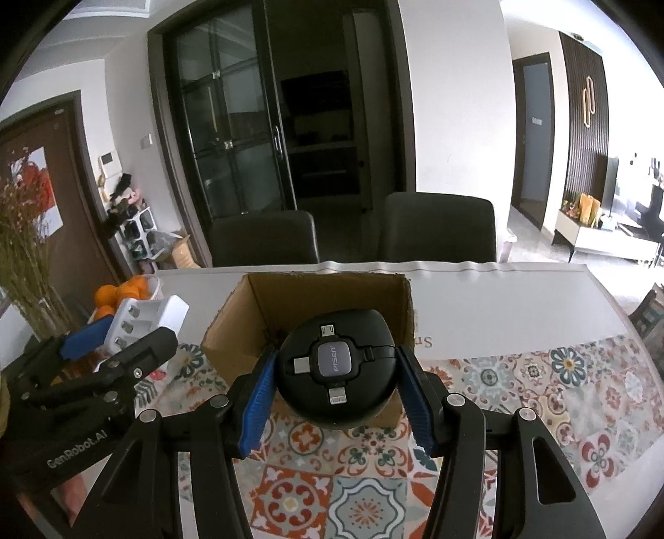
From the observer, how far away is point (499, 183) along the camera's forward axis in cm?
115.5

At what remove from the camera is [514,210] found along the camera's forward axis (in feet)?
8.817

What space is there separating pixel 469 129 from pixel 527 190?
2.590 m

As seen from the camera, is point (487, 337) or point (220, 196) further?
point (220, 196)

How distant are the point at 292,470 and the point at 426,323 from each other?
336 millimetres

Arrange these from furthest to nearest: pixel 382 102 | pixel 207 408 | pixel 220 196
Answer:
pixel 220 196 → pixel 382 102 → pixel 207 408

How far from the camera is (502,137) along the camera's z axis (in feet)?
3.250

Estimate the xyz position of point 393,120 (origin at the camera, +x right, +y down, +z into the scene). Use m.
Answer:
(0.332, -0.955, 1.225)

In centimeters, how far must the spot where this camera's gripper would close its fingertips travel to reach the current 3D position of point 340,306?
24.0

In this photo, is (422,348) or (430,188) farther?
(430,188)

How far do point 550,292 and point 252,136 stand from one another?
5.274 feet

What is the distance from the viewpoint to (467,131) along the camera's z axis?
1.024m

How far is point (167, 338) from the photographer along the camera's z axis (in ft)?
0.386

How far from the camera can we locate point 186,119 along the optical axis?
3.988ft

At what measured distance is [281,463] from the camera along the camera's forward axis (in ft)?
0.897

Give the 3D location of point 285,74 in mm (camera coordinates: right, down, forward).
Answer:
(-595, -2503, 2227)

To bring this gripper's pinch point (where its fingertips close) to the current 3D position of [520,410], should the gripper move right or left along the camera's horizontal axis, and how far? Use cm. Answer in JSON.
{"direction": "right", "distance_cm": 5.9}

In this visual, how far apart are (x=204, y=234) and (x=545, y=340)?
201.5 cm

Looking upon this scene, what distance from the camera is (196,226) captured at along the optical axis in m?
1.651

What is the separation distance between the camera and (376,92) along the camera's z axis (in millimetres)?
1148

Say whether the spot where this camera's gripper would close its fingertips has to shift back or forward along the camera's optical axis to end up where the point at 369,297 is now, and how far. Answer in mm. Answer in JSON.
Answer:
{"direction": "forward", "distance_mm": 220}

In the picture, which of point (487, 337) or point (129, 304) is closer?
point (129, 304)

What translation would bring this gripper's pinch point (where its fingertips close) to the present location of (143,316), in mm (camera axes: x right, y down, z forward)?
(-135, -15, 12)

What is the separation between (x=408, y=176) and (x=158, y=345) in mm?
1365

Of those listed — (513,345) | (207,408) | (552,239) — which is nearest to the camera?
(207,408)

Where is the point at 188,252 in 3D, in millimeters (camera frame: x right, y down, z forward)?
(-1105, -247, 1679)

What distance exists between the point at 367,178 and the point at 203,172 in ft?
3.649
